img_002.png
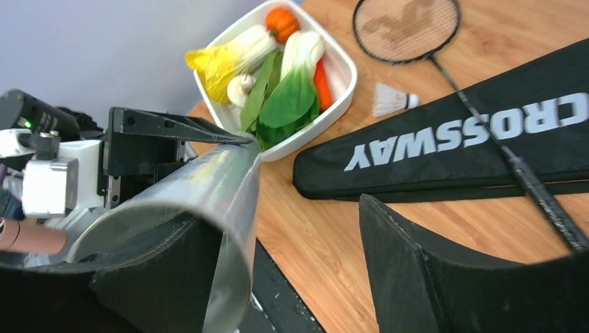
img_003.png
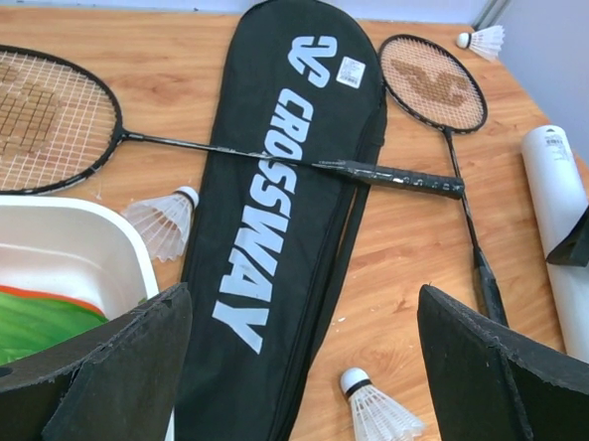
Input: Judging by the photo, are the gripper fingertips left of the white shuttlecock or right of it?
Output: right
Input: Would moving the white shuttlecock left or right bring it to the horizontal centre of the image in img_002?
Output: left
